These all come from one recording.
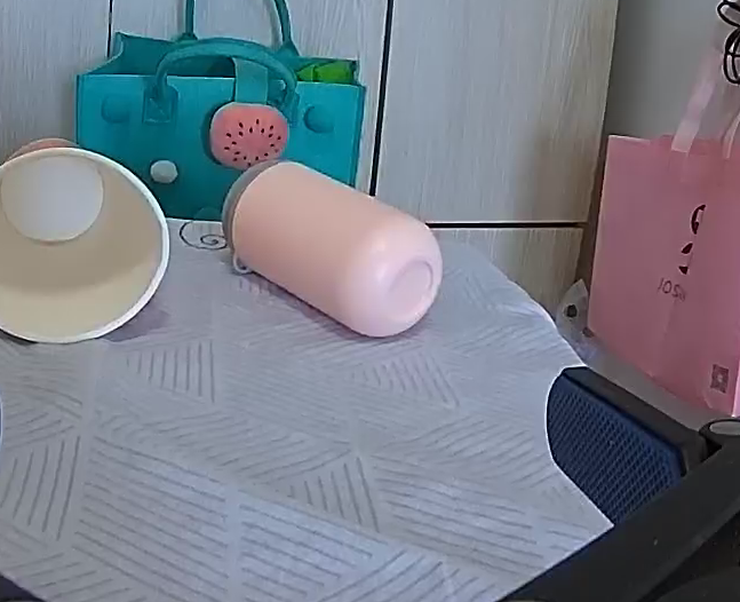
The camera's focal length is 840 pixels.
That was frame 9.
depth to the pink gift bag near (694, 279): 85.1 centimeters
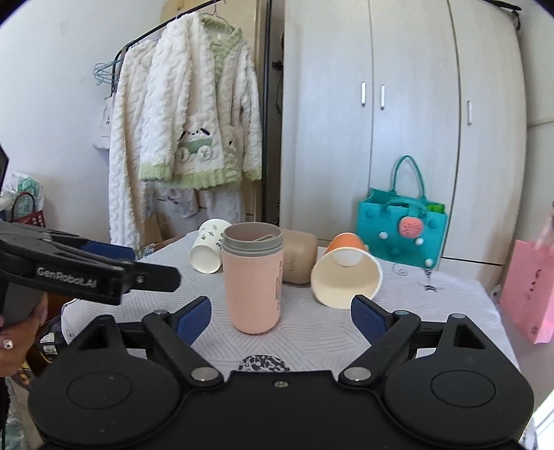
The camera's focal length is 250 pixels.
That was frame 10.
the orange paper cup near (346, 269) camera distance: 31.0 centimeters
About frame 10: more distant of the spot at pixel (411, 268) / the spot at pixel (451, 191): The spot at pixel (451, 191)
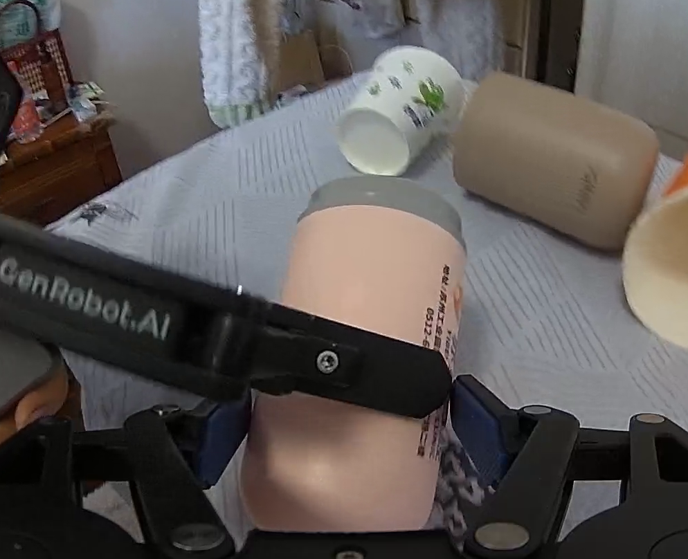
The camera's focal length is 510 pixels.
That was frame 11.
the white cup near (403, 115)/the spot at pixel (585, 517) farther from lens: The white cup near (403, 115)
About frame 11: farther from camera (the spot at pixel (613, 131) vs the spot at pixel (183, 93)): The spot at pixel (183, 93)
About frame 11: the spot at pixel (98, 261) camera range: 8.0 centimeters
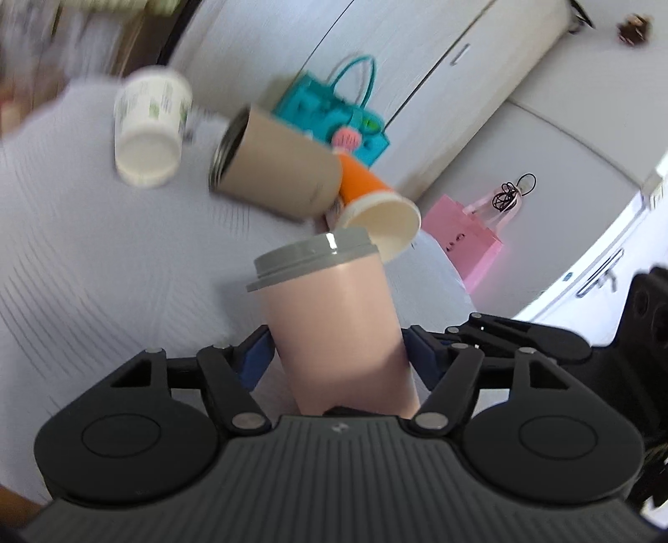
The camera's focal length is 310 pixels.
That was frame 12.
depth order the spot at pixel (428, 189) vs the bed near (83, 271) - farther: The spot at pixel (428, 189)
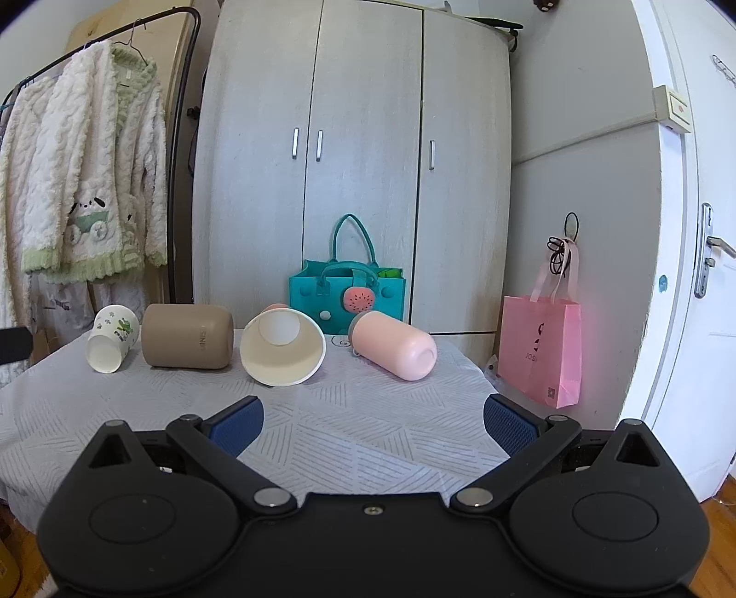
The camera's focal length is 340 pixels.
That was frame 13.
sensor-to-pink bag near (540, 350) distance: 79.9 centimeters
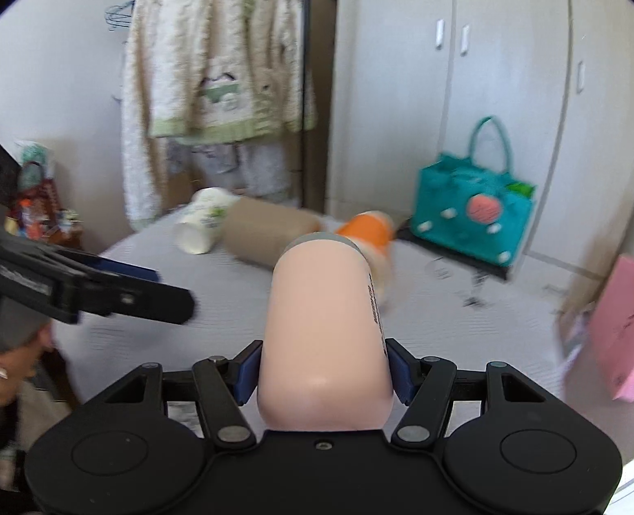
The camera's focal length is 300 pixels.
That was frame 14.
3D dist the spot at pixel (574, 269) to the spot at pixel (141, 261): 112.1 centimeters
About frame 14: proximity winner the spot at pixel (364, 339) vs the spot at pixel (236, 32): The spot at pixel (364, 339)
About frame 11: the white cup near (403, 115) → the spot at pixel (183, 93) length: 126.1 centimeters
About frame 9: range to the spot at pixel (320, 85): 80.6 centimeters
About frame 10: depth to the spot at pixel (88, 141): 101.2 centimeters
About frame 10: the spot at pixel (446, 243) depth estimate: 85.6 centimeters
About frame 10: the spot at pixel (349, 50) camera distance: 73.1 centimeters
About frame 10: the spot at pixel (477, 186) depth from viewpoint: 74.6 centimeters
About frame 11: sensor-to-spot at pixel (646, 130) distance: 22.0 centimeters
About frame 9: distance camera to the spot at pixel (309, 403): 32.4 centimeters
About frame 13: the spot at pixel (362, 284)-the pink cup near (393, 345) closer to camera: The pink cup near (393, 345)
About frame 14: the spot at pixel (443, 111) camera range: 72.1 centimeters
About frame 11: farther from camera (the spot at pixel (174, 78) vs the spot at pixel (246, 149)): The spot at pixel (174, 78)
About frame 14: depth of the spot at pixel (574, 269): 71.8 centimeters
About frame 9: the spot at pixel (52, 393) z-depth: 29.8 centimeters
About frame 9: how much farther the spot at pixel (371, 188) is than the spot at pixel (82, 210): 76.3 centimeters
